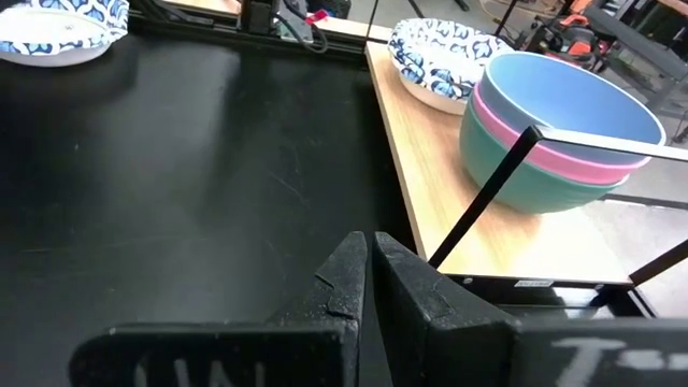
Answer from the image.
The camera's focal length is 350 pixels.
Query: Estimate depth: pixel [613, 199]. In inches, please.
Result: approximately 75.8 inches
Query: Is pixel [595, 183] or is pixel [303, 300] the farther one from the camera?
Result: pixel [595, 183]
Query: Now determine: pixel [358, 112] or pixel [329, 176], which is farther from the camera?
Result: pixel [358, 112]
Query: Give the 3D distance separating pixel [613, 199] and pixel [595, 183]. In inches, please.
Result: approximately 83.4 inches
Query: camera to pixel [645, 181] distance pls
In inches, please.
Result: approximately 83.5 inches
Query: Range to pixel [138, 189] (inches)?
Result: approximately 12.3 inches
